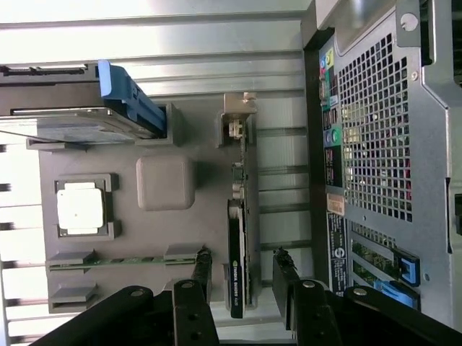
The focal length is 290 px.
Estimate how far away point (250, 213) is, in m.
0.29
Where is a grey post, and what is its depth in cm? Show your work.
Location: (166, 182)
Endpoints: (136, 184), (194, 182)
Apparent span = sqrt((194 - 136)^2 + (184 - 182)^2) = 58 px
Actual span: about 3.0 cm
Distance from the camera = focal length * actual span / apparent span = 290 * 3.0 / 58 = 15.0 cm
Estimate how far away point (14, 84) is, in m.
0.13
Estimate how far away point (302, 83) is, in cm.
29.3
